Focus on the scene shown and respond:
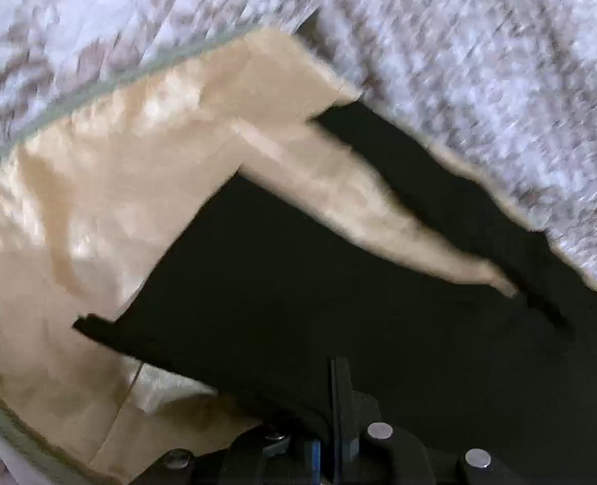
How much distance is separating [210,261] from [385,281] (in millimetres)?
107

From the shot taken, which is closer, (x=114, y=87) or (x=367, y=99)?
(x=114, y=87)

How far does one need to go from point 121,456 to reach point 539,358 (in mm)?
293

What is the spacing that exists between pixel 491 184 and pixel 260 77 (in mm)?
373

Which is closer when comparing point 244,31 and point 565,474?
point 565,474

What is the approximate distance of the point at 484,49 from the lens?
36.1 cm

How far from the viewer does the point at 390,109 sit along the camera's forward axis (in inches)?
17.04

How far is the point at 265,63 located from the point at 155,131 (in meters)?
0.18

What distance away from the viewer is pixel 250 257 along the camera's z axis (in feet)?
0.54

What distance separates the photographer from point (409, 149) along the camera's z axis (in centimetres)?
35.3

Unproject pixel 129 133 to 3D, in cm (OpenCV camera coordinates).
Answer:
(-11.3, -7.5, 18.2)

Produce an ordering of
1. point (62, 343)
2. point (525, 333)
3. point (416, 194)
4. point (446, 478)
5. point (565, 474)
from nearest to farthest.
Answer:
1. point (446, 478)
2. point (62, 343)
3. point (565, 474)
4. point (525, 333)
5. point (416, 194)

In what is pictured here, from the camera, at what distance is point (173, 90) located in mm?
215

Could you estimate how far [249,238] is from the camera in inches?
6.78

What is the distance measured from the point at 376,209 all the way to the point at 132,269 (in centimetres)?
19.0

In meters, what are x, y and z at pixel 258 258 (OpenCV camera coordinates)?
(-0.021, 0.008, 0.165)

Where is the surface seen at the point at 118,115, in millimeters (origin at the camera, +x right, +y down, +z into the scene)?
(-123, -91, 180)

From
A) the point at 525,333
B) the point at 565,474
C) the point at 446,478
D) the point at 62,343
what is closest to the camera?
the point at 446,478

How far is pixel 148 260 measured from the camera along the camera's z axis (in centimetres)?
13.7

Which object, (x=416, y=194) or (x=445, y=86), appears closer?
(x=416, y=194)

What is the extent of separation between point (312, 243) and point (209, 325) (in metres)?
0.09

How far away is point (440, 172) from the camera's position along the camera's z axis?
34.5 centimetres

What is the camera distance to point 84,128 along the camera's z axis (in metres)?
0.16
